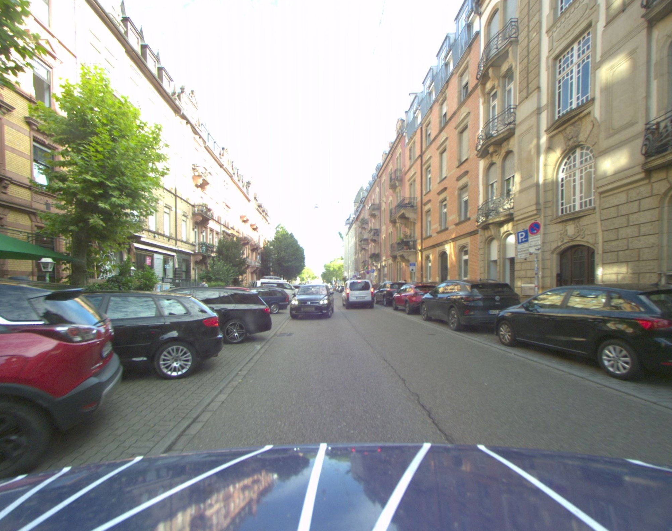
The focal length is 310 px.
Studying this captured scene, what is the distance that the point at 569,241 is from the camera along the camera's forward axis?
10.5 metres

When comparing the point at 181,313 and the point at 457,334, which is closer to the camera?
the point at 181,313

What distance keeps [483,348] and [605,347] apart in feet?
9.48

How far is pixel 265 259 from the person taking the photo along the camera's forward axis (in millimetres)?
66097

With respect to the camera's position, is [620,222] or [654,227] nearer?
[654,227]

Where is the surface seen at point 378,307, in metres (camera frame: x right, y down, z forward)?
(2.88, 2.92, 21.03)

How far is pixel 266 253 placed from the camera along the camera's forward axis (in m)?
60.7

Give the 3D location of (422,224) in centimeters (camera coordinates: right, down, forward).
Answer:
(676, -315, 2480)

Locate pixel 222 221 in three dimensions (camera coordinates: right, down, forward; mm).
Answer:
(-13804, -5234, 36995)

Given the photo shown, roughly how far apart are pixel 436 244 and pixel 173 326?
19.8 metres

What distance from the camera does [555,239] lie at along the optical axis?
36.8 ft

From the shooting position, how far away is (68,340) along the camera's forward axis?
8.52 ft

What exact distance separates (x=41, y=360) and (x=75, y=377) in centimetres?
29

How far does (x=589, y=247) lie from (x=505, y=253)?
14.1ft

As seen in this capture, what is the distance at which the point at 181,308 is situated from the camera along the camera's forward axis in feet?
16.4

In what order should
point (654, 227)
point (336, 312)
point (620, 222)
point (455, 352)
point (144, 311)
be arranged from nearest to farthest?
point (144, 311), point (455, 352), point (654, 227), point (620, 222), point (336, 312)

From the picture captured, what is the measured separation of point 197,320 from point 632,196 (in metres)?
10.9

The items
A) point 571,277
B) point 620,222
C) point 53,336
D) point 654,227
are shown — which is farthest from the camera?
point 571,277

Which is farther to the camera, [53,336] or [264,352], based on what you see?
[264,352]

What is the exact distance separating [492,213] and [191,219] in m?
24.5

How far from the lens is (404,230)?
2960 cm

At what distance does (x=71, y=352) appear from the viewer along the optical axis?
2.49 meters

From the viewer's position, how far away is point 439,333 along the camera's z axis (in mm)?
9834
